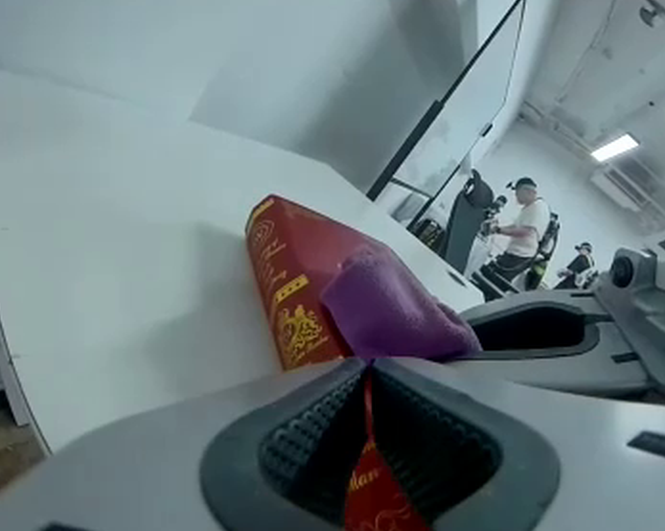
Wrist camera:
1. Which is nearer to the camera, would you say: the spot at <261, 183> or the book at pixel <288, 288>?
book at pixel <288, 288>
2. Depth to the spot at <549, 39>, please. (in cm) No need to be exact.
198
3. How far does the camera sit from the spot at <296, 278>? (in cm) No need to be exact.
18
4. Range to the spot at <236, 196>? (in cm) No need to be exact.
33
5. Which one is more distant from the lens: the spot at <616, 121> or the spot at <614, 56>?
spot at <616, 121>
